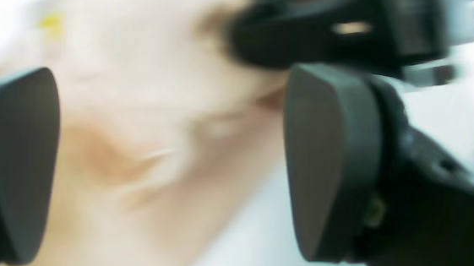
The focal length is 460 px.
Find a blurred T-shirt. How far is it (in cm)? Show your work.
Position in the image: (140, 51)
Endpoints: (18, 45), (235, 211)
Span in pixels = sqrt((235 - 18)^2 + (211 - 45)^2) = 273 px
Physical span: about 14.4 cm
Distance from the camera = focal length * physical span / span in pixels = 460 * 14.4 / 273 = 24.3 cm
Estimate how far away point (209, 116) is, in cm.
25.6
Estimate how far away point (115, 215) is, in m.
0.23
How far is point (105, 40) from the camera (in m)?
0.25
